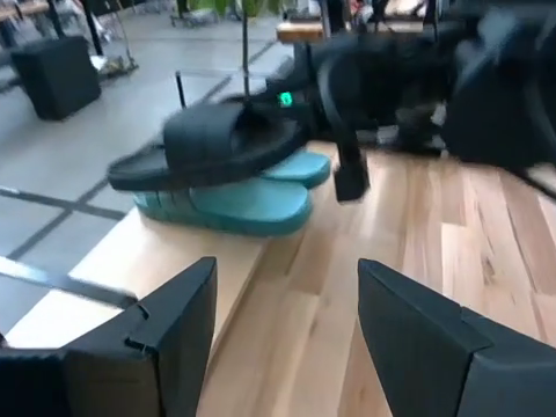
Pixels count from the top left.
to reach the black slide at <226, 139> the gripper should move how much each direction in its frame
[A] right: 40 millimetres, then up: 1 millimetre, then forward: 248 millimetres [B] left: 40 millimetres, then up: 1 millimetre, then forward: 248 millimetres

B

